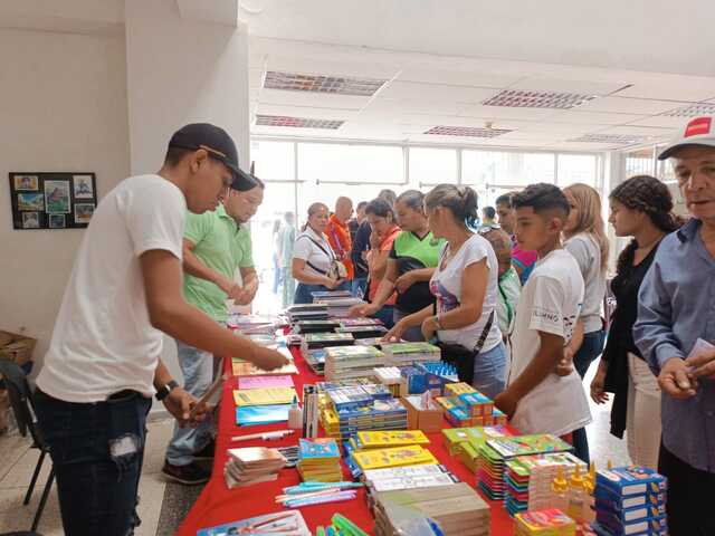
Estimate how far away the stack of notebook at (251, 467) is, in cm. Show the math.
Endpoints: (224, 470), (285, 458)
True span ≈ 15.9 cm
Span in the image = sqrt((285 - 224)^2 + (470 - 458)^2) = 62 px
Focal length ≈ 480 px
Distance = focal length * true span / span in the image = 480 * 15.9 / 62 = 123.1 cm
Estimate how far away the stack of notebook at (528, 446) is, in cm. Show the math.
Endpoints: (482, 494), (559, 437)
True span ≈ 22.9 cm
Span in the image = sqrt((559 - 482)^2 + (494 - 437)^2) = 96 px
Distance = focal length * true span / span in the image = 480 * 22.9 / 96 = 114.5 cm
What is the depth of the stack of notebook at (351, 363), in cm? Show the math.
Endpoints: (324, 365), (386, 359)
True span ≈ 24.5 cm
Span in the image = sqrt((386 - 324)^2 + (365 - 359)^2) = 62 px
Distance = focal length * true span / span in the image = 480 * 24.5 / 62 = 189.7 cm
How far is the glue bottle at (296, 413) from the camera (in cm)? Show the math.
Endpoints: (296, 396), (295, 429)
True span ≈ 10.8 cm
Span in the image = sqrt((296 - 295)^2 + (429 - 396)^2) = 33 px
Distance = focal length * true span / span in the image = 480 * 10.8 / 33 = 157.1 cm
